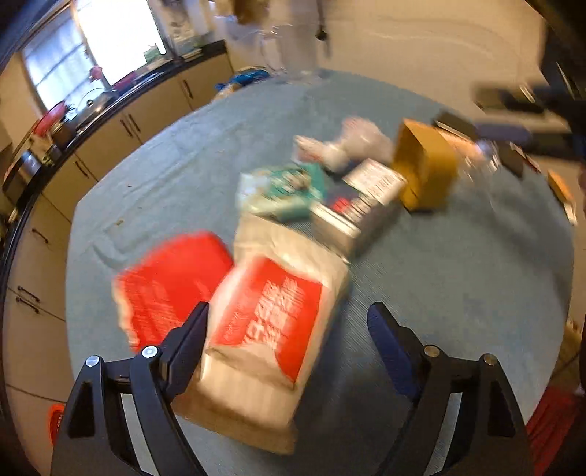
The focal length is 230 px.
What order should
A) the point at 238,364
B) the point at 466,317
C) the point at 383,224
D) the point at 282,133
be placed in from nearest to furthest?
1. the point at 238,364
2. the point at 466,317
3. the point at 383,224
4. the point at 282,133

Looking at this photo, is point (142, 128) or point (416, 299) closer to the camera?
point (416, 299)

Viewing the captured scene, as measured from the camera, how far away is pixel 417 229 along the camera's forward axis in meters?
0.17

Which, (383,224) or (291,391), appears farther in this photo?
(383,224)

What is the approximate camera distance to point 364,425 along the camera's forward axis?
9.9 centimetres

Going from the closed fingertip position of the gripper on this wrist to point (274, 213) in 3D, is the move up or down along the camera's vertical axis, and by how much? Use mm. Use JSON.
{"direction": "up", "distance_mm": 59}

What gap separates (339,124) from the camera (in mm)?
270

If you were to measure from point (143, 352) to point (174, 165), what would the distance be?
0.30 m

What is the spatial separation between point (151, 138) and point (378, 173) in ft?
4.50

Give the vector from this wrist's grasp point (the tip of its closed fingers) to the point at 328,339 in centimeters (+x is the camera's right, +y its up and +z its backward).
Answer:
(2.4, -2.7, -0.5)

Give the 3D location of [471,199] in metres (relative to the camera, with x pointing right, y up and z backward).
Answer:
(0.185, 0.046, -0.173)

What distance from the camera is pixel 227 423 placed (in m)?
0.07

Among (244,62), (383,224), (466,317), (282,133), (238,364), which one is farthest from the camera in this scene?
(244,62)

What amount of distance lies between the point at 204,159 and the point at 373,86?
1.167 feet

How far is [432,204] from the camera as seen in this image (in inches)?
6.45

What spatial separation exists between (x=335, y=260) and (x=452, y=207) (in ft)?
0.47

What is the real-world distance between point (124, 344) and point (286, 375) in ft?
0.56

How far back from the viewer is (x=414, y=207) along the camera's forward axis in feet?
0.56

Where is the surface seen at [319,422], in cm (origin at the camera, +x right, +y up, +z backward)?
(1.7, -11.0, -10.6)

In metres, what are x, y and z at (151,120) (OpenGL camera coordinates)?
(-0.807, 0.709, -0.964)

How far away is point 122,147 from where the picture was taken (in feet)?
3.08

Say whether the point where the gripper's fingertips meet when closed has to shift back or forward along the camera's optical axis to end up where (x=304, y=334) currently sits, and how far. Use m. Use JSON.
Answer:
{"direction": "back", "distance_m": 0.034}

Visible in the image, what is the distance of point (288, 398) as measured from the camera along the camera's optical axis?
80mm

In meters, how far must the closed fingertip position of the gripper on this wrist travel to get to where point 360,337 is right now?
0.05

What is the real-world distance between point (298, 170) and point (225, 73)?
4.405ft

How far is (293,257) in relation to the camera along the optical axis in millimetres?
119

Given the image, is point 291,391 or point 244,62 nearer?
point 291,391
